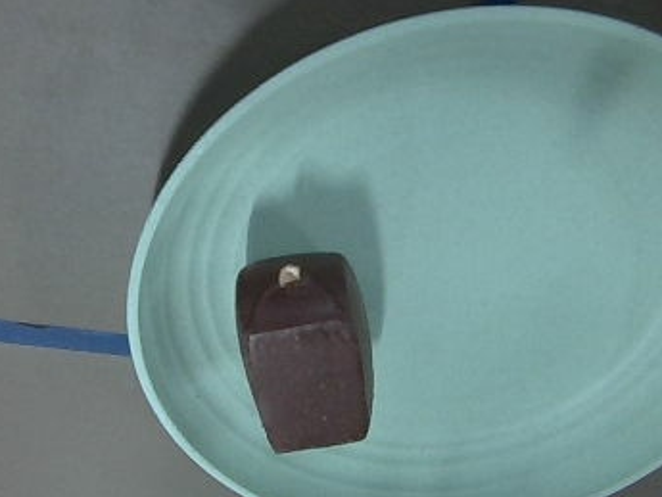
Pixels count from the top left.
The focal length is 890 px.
[INFO] farther of pixel (286, 342) and pixel (591, 315): pixel (591, 315)
[INFO] range to pixel (568, 409): 0.316 meters
[INFO] pixel (125, 87) depth from viewpoint: 0.240 meters
[INFO] pixel (121, 375) distance from pixel (125, 87): 0.108 meters
[INFO] pixel (472, 350) distance to camera: 0.300 meters
[INFO] direct distance pixel (568, 409)–pixel (591, 315): 0.041 meters
[INFO] measured depth of pixel (39, 417): 0.311 meters
